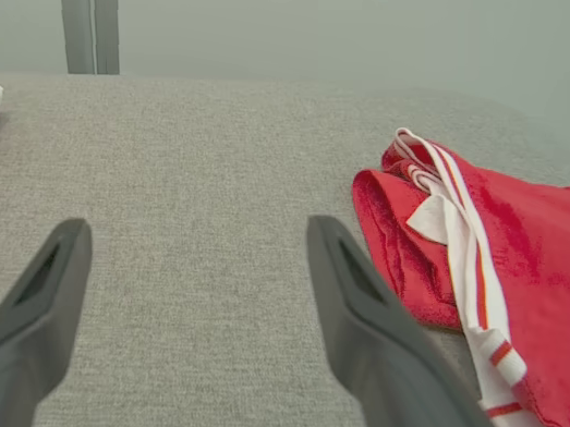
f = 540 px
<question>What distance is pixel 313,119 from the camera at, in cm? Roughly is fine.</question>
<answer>41 cm, roughly.</answer>
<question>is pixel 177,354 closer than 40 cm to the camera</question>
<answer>yes</answer>
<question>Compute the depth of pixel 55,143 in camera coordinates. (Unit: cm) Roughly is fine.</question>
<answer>That's 32 cm.</answer>
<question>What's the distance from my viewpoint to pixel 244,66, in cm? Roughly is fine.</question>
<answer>Looks like 76 cm.</answer>
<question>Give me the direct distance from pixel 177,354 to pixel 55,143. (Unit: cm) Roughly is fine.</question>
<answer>18 cm</answer>
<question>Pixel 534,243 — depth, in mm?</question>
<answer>Approximately 271 mm.</answer>
